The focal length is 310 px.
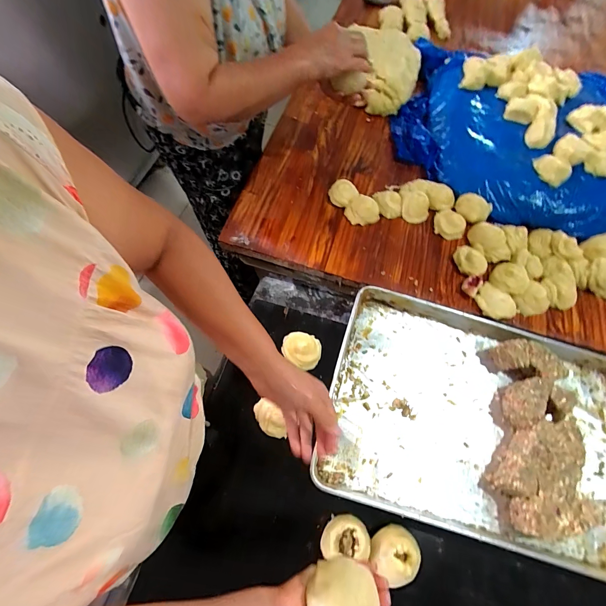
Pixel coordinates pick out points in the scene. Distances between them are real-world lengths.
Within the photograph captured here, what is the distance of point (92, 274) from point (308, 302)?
0.526 meters

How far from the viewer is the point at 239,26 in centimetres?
59.4

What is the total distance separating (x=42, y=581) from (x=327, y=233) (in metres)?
0.699

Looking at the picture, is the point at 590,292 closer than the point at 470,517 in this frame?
No

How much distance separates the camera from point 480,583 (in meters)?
0.479

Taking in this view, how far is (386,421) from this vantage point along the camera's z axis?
583 mm

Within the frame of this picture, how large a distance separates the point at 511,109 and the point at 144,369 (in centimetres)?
107.0

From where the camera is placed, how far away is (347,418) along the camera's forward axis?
1.897 ft

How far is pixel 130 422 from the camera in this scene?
0.851 feet

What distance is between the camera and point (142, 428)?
0.268 meters

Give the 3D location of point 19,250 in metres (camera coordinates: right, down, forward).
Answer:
(-0.156, -0.028, 0.183)

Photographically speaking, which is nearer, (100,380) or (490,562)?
(100,380)

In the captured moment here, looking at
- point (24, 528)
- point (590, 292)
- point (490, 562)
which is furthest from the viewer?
point (590, 292)

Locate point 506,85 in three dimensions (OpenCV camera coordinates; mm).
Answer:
(573, -606, 884)

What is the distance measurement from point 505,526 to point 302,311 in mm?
554

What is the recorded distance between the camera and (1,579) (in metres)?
0.175

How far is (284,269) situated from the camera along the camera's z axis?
28.85 inches

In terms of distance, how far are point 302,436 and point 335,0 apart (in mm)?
2257

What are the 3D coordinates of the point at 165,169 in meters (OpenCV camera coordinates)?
(-0.363, -0.350, 0.877)

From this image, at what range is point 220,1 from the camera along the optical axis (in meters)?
0.546

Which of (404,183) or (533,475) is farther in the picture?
(404,183)

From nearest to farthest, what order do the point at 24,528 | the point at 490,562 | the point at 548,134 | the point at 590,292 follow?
the point at 24,528 → the point at 490,562 → the point at 590,292 → the point at 548,134

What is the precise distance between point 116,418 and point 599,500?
2.659 ft
